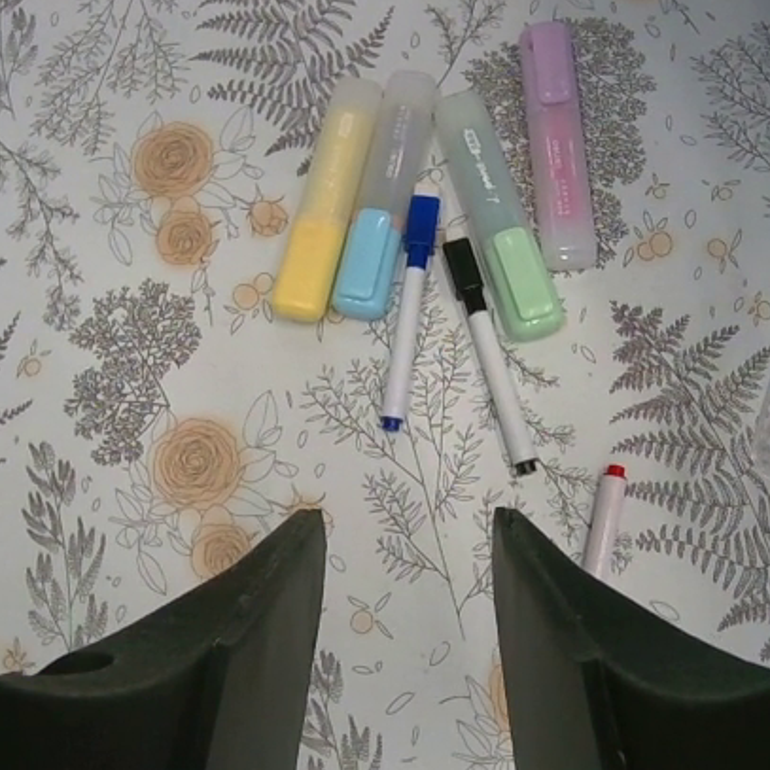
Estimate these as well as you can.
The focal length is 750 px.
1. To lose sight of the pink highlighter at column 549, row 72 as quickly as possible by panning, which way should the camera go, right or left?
left
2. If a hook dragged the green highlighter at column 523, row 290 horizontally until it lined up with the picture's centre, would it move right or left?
left
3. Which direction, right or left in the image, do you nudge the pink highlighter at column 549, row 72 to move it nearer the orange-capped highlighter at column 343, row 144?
left
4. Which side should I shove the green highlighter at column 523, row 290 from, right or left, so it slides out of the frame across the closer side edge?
left
